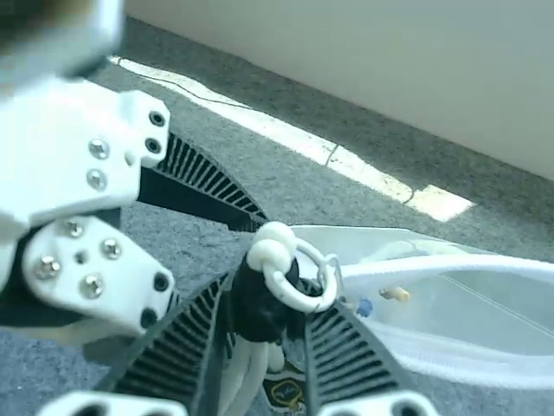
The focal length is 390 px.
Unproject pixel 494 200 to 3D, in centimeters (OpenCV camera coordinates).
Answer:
(22.0, -0.8, 41.4)

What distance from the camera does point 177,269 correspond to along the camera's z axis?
0.298 metres

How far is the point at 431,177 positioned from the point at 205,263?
0.870ft

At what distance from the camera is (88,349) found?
0.374 feet

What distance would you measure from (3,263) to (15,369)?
0.192m

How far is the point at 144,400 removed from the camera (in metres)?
0.072

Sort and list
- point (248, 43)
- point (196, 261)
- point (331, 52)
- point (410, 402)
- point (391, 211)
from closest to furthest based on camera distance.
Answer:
point (410, 402)
point (196, 261)
point (391, 211)
point (331, 52)
point (248, 43)

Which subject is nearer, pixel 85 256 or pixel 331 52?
pixel 85 256

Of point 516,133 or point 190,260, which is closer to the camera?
point 190,260

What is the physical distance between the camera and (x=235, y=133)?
437 millimetres

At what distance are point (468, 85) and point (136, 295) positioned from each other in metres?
0.437

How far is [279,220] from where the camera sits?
0.351 meters

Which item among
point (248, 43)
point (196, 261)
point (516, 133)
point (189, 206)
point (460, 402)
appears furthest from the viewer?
point (248, 43)

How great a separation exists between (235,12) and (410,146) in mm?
301

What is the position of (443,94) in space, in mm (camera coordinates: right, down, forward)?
(183, -132, 456)

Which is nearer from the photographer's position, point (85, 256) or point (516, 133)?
point (85, 256)

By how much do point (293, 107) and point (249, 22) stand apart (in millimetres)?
147

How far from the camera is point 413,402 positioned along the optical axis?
74 millimetres

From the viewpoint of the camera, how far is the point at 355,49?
1.577ft

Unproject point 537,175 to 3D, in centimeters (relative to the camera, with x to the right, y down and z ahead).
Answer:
(29.1, -3.8, 45.6)

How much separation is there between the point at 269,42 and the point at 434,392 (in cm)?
46.2

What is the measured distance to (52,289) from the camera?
0.096 meters

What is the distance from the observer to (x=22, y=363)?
0.236 metres
